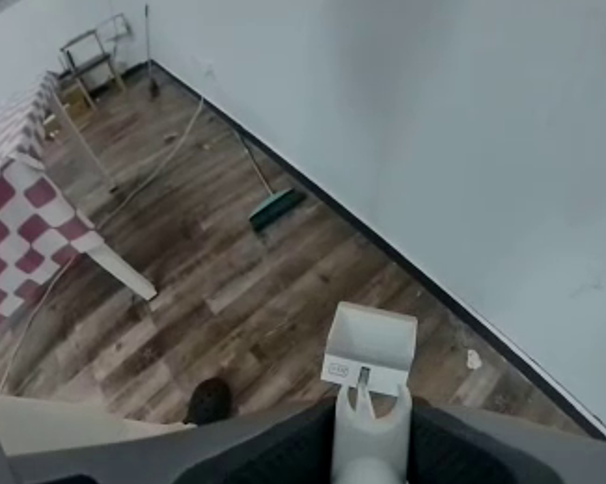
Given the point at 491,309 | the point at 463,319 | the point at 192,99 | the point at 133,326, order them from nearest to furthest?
the point at 491,309 → the point at 463,319 → the point at 133,326 → the point at 192,99

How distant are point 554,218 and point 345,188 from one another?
0.712 metres

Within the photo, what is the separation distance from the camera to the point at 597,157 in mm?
270

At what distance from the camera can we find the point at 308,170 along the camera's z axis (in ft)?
3.900

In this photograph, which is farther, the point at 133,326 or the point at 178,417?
the point at 133,326

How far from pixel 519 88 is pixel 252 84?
1074 mm

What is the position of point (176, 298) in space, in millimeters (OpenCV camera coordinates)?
(-505, 215, 1108)

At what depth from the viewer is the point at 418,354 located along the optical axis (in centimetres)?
80.8

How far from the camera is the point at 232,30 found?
1.020 meters

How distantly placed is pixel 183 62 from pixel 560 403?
277.0cm

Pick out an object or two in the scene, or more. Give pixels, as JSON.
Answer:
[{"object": "white dustpan", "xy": [370, 347]}]

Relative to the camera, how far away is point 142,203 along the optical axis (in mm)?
1472

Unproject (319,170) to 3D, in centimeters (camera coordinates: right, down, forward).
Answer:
(6.0, -28.2, 110.3)

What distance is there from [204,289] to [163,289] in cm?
19.2

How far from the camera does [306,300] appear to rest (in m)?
0.995

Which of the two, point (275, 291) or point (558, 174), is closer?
point (558, 174)

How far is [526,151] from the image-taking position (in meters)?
0.379

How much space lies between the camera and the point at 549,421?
1.871 feet
